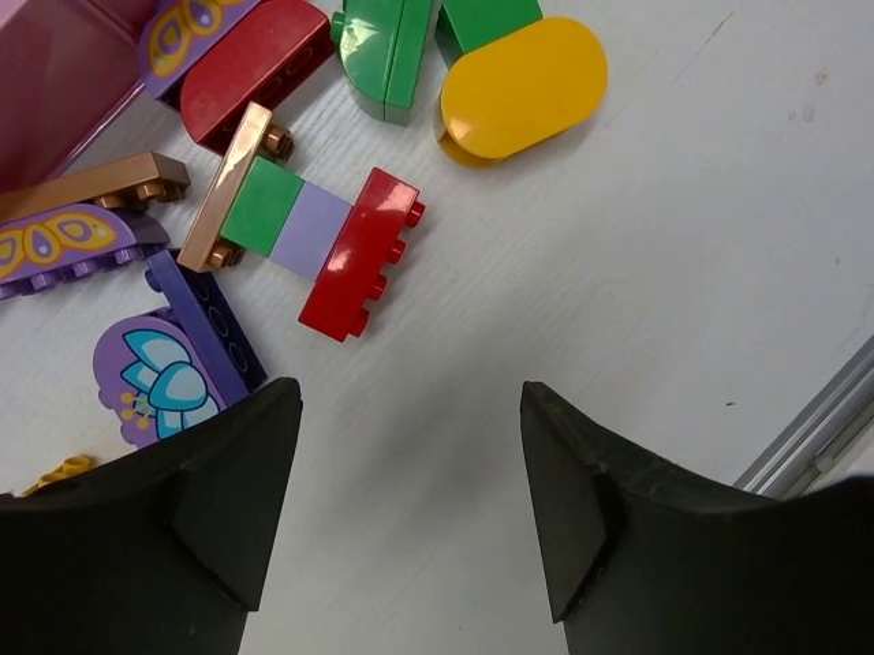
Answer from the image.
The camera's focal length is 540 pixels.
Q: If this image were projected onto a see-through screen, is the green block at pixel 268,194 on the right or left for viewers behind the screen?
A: Right.
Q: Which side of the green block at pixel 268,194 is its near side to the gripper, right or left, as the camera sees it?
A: Right.
